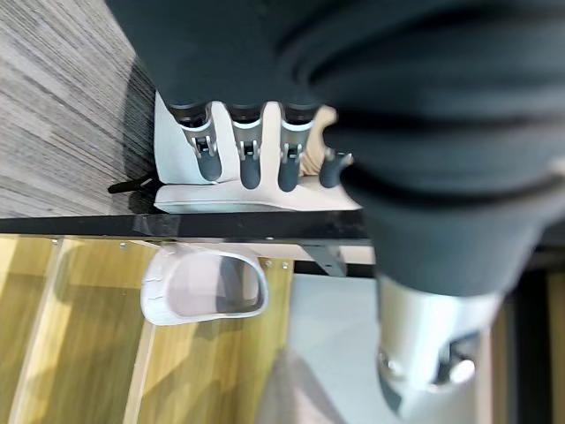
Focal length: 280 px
[request] The surface at column 207, row 92 is how far from the camera? [millimeters]
[reply] Around 80 mm.
[request] The surface at column 47, row 205 is how far from the camera? [millimeters]
[reply] Around 567 mm.
[request] The surface at column 45, row 89 is how far from the camera? [millimeters]
[reply] Around 556 mm.
[request] The surface at column 154, row 37 is how far from the camera? [millimeters]
[reply] Around 62 mm.
[request] The surface at column 372, row 289 is how far from the camera? [millimeters]
[reply] Around 427 mm.
